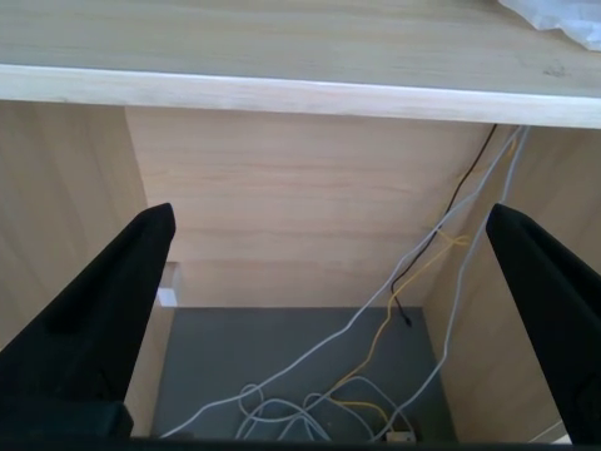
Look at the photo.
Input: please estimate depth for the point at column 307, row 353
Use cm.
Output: 110.5 centimeters
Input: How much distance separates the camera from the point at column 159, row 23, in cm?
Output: 24.2 centimeters
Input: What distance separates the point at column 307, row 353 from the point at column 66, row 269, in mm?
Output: 717 millimeters
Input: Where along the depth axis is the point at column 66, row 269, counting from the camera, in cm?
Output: 53.4 centimeters
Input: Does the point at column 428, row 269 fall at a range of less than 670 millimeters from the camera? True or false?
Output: false
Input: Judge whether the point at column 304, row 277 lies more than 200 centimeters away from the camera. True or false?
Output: false
